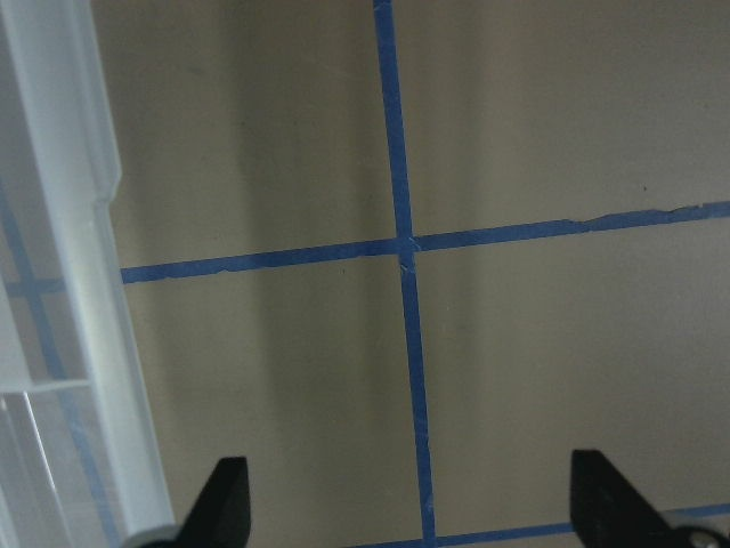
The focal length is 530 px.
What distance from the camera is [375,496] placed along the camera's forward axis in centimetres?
39.2

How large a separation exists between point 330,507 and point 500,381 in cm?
15.9

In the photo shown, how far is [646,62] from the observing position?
0.990 feet

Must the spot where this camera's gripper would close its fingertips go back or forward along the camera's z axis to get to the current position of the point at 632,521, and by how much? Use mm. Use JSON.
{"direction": "back", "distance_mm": 47}

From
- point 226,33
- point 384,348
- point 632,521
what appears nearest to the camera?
point 632,521

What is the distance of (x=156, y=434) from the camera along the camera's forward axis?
0.37 meters

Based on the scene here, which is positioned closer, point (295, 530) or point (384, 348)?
point (384, 348)

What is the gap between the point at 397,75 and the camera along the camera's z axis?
0.984 feet

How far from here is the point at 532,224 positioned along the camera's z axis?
0.33 meters

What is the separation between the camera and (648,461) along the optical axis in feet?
1.28

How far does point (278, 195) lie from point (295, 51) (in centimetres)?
8.2

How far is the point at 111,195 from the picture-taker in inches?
12.42

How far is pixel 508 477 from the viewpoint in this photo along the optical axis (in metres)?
0.39

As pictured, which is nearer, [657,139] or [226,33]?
[226,33]

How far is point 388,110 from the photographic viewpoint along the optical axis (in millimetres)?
305

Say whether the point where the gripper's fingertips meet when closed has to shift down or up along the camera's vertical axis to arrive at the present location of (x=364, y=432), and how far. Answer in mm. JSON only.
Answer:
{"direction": "down", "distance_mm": 55}

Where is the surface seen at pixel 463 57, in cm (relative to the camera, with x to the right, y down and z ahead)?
(5.2, -12.0, 29.8)

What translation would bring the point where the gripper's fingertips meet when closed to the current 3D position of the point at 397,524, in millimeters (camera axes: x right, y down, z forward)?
(9, 133, 241)

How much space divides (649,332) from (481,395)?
0.12 meters

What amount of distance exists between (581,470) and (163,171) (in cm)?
27.3

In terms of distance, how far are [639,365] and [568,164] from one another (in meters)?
0.15

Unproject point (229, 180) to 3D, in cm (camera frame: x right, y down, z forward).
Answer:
(-8.5, -5.3, 31.5)

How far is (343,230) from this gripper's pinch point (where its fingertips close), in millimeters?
190

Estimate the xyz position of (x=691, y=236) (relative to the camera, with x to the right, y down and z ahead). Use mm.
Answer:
(204, -21, 336)

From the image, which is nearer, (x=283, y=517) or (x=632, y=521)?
(x=632, y=521)

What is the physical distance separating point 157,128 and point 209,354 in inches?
5.76

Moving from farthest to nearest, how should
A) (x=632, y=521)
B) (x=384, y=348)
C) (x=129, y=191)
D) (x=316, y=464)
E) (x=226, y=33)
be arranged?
(x=316, y=464) > (x=384, y=348) > (x=129, y=191) > (x=226, y=33) > (x=632, y=521)
